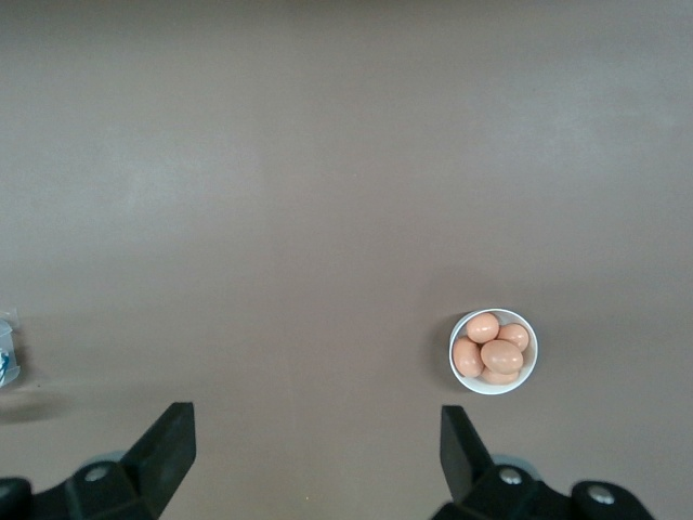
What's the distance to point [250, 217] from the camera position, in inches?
Estimated at 22.7 inches.
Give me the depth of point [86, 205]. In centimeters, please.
Approximately 57.6 centimeters.
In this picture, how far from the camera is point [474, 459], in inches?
4.5 inches.
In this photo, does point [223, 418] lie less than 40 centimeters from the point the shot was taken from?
No
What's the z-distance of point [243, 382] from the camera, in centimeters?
60.7 centimeters from the camera.
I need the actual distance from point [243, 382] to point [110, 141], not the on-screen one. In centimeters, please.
The distance is about 38.2 centimeters.
